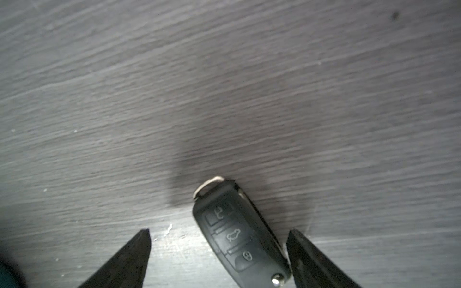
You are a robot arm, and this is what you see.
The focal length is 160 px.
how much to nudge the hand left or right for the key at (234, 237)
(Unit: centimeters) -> 0.5 cm right.
